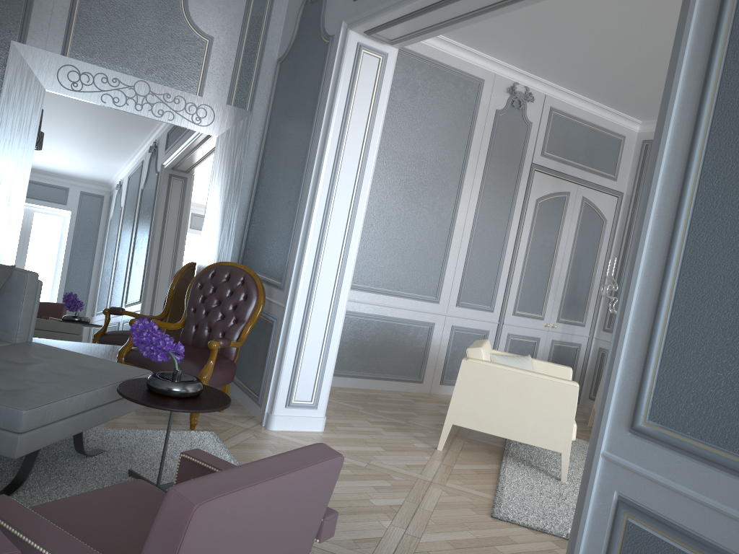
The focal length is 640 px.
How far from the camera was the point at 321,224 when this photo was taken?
3469mm

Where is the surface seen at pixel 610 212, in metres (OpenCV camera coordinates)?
(2.29, -0.51, 6.06)

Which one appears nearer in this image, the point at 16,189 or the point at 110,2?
the point at 16,189

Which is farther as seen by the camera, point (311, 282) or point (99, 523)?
point (311, 282)

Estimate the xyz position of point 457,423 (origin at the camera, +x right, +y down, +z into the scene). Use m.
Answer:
(0.51, 0.91, 3.69)

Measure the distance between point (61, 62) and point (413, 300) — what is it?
2.91 m

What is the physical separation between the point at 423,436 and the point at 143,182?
2.30 m

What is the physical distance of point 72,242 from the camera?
3647 millimetres

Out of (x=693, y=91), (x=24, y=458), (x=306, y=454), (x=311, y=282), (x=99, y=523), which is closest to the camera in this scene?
(x=306, y=454)

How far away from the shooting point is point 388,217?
4863 mm

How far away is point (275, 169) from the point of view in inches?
156

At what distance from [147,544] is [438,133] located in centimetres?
433

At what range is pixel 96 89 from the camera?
3.69 meters

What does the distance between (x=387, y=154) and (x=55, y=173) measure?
7.44 ft

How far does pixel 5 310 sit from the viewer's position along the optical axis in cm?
275

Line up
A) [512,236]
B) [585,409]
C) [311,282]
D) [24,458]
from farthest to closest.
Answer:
[585,409], [512,236], [311,282], [24,458]

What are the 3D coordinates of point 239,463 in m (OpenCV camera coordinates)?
(-0.58, 0.88, 2.85)

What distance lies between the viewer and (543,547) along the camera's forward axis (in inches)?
103

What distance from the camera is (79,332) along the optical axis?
367cm

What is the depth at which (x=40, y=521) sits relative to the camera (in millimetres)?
1142

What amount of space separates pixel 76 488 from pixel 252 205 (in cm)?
229

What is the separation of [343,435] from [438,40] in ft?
9.90

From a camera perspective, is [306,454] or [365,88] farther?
[365,88]
